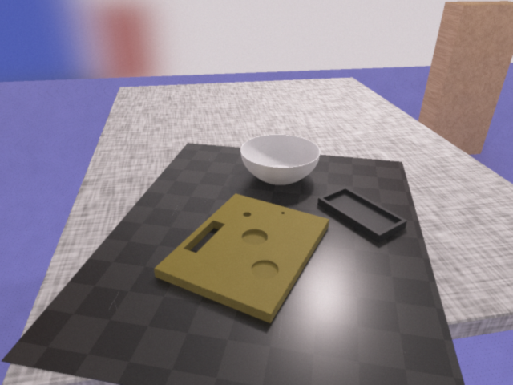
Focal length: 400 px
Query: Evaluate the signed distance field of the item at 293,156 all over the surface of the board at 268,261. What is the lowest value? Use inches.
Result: Approximately 2 inches
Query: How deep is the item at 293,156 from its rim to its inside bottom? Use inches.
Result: Approximately 2 inches
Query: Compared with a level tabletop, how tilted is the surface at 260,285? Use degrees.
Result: Approximately 0°
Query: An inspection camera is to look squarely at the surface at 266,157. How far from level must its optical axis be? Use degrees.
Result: Approximately 46°
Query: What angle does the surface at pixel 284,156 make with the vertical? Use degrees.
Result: Approximately 45°
